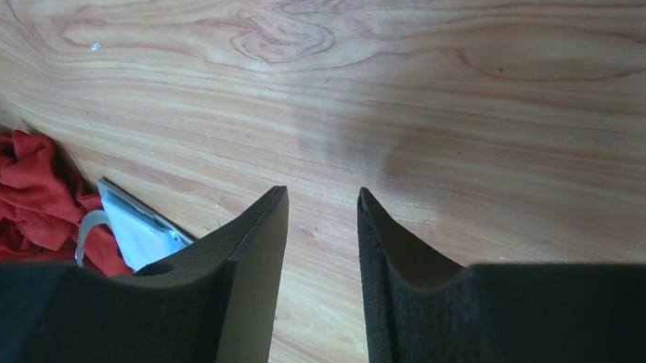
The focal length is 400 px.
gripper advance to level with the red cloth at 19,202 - 8.9 cm
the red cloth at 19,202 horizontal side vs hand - Left
